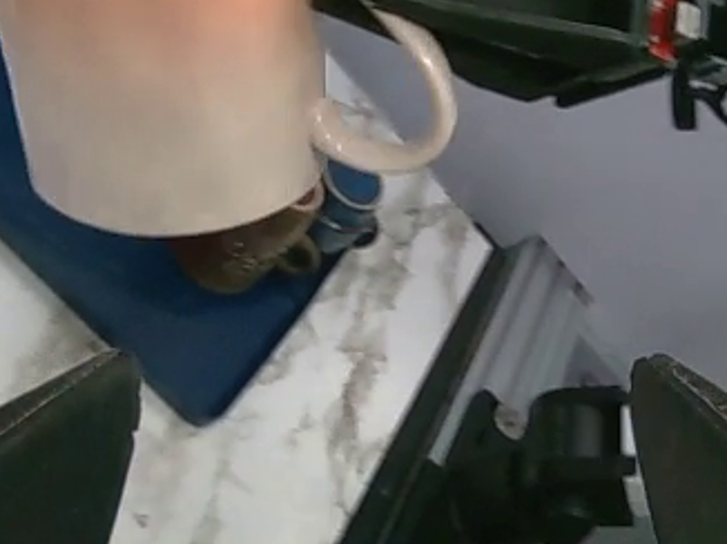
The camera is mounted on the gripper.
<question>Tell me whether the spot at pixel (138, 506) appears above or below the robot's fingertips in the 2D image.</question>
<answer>The spot at pixel (138, 506) appears below the robot's fingertips in the 2D image.</answer>
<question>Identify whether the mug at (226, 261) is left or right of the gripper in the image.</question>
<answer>From what I can see, left.</answer>
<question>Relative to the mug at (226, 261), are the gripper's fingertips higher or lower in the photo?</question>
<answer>The gripper's fingertips are lower in the photo.</answer>
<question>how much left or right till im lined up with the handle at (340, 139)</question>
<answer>Close to 0.6 in left.</answer>
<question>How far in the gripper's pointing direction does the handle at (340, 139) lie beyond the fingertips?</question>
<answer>Approximately 3.9 in.</answer>
